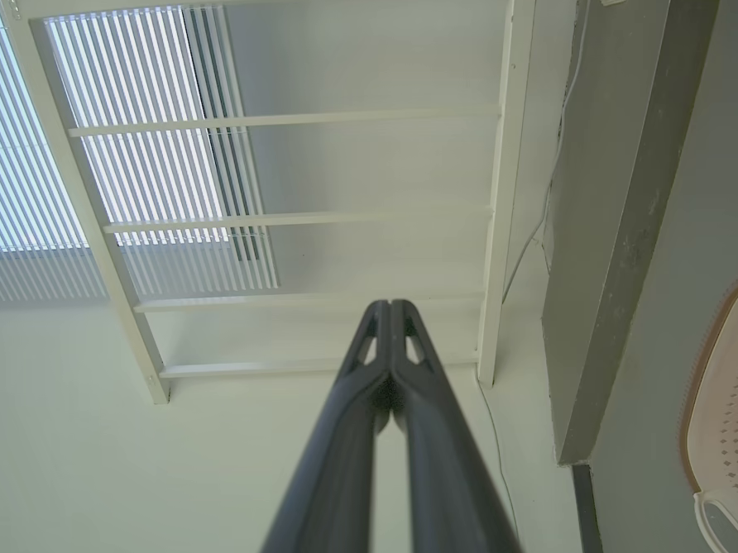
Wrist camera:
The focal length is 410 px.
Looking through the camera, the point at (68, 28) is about 30.4 inches away.
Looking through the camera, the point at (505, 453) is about 39.9 inches away.
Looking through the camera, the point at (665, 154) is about 25.2 inches away.
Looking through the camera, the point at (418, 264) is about 45.2 inches away.
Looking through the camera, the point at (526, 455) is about 39.8 inches away.
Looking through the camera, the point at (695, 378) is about 17.6 inches away.
